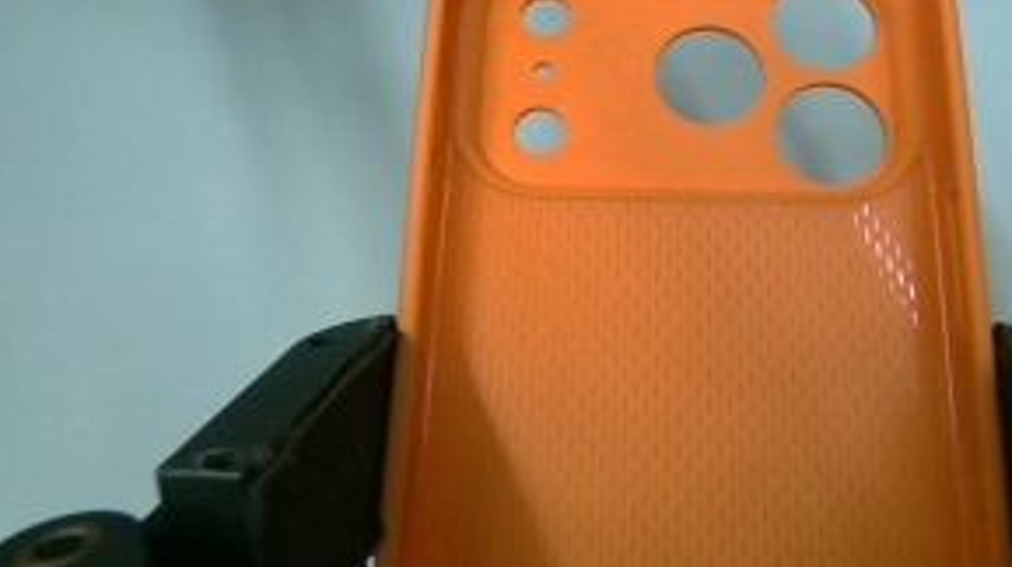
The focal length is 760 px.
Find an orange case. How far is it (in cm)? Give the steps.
Position in the image: (698, 530)
Edge pixels: (402, 305), (983, 301)
Apparent size = √((983 − 402)² + (305 − 301)²) = 581 px
Physical size ≈ 6.6 cm
Depth = focal length × physical size / apparent size = 760 × 6.6 / 581 = 8.6 cm
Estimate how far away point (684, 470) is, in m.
0.09
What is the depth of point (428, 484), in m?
0.09
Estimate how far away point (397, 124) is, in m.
0.17
